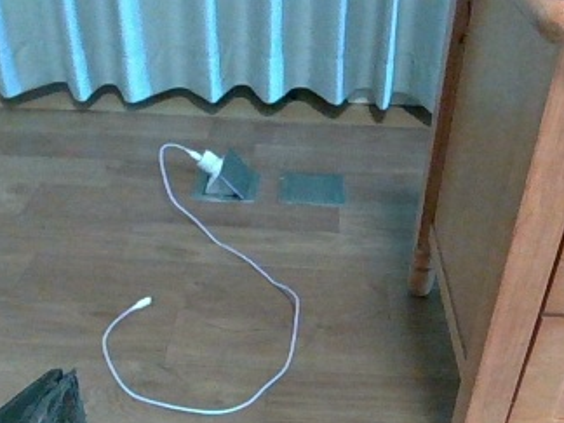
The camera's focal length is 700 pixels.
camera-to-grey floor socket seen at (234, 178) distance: 129cm
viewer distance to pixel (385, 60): 152cm
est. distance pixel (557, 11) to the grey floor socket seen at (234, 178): 91cm
